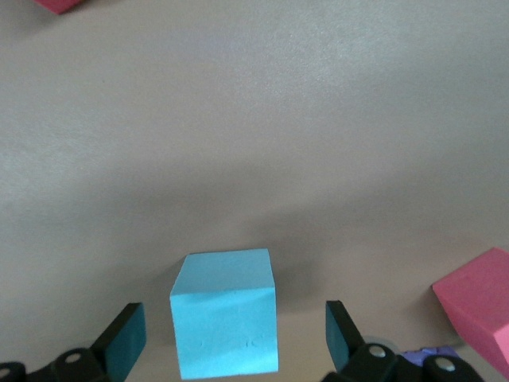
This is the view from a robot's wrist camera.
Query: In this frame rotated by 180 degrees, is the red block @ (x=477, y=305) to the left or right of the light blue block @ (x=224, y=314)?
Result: left
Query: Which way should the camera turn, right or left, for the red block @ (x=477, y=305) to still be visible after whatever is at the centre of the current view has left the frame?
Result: right
